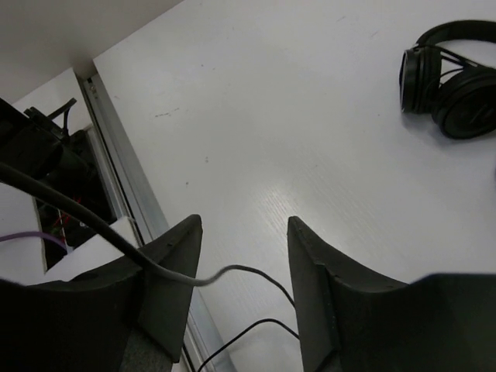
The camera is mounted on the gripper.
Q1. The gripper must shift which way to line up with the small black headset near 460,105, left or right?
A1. Right.

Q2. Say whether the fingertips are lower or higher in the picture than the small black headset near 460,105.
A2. Lower.

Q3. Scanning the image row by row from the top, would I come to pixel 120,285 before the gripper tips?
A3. No.

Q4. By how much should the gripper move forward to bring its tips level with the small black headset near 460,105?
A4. About 15.7 centimetres.

